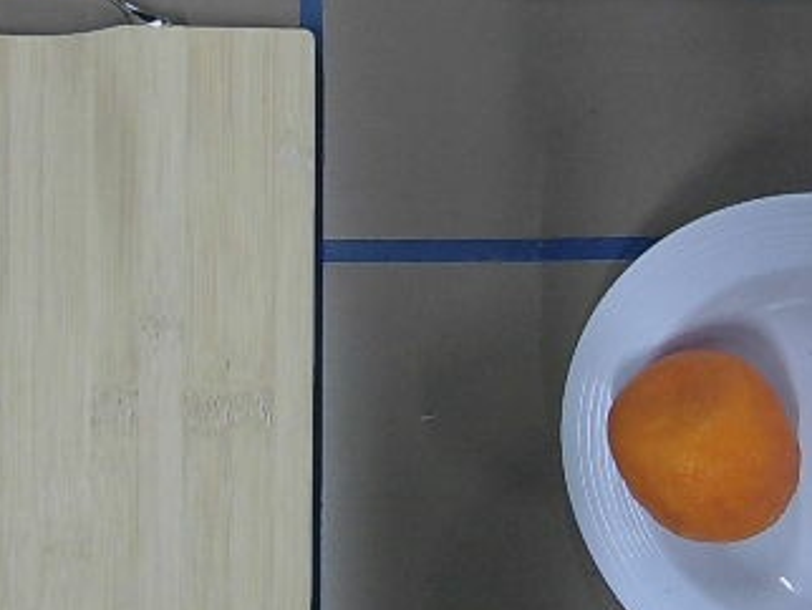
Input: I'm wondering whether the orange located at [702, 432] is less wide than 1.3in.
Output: no
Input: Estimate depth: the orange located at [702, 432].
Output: Estimated at 48.3cm.
